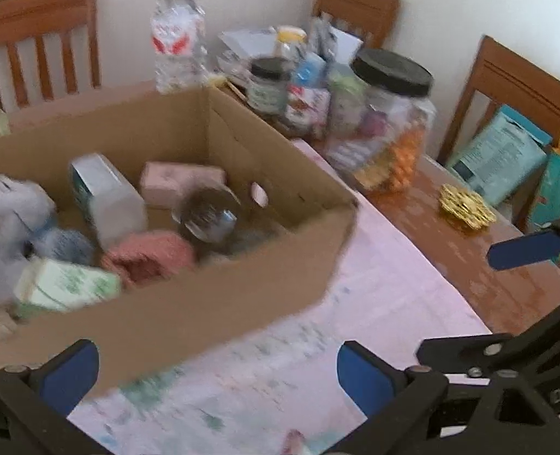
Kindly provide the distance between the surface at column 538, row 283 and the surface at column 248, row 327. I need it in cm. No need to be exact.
about 35 cm
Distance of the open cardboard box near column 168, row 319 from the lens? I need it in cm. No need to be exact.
about 22 cm
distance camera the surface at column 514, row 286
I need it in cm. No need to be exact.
about 39 cm
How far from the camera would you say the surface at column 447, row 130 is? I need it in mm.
about 1168 mm
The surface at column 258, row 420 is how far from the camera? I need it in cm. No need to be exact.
about 25 cm
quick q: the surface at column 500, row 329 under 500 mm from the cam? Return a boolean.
true
